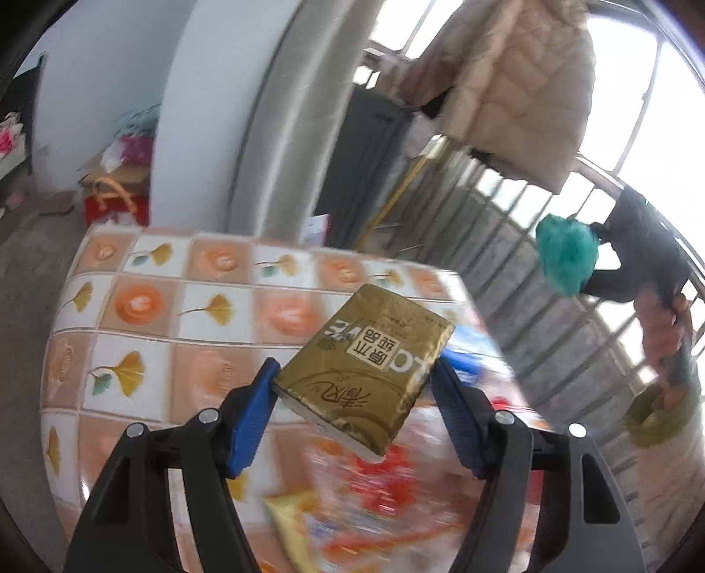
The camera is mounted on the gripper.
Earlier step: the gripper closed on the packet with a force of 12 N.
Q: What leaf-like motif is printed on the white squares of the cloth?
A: fan-shaped yellow leaves
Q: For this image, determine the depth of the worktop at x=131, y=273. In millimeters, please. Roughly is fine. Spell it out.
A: Two hundred seventy-one millimetres
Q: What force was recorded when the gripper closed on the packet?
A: 12 N
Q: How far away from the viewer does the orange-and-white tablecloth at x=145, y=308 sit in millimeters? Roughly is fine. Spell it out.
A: Two hundred fifty-one millimetres
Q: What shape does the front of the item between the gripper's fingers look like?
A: roughly rectangular
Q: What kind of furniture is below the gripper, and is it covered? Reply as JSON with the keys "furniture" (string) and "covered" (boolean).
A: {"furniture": "table", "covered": true}
